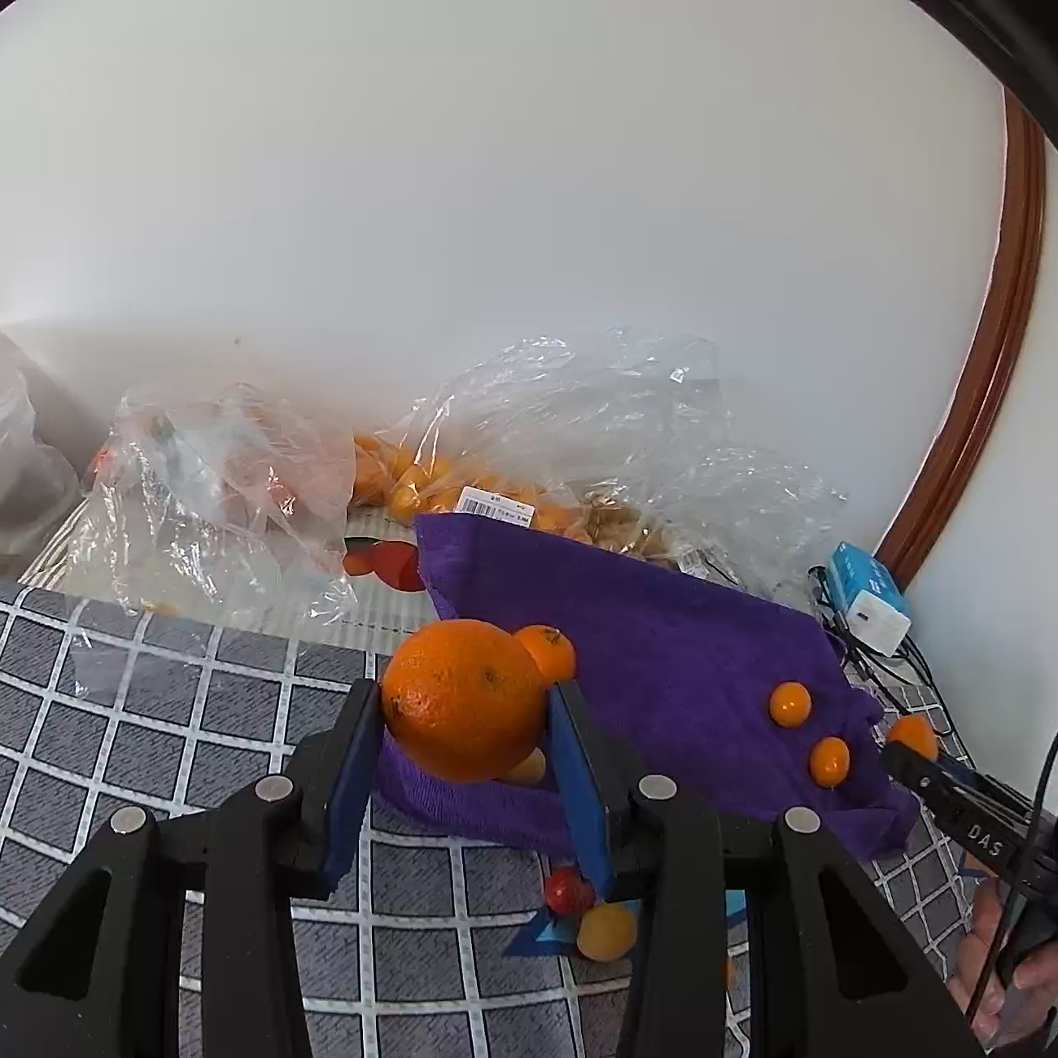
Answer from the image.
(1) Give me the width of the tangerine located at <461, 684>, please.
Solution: 0.037 metres
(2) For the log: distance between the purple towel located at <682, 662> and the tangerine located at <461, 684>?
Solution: 0.273 metres
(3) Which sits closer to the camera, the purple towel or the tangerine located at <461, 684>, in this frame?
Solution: the tangerine
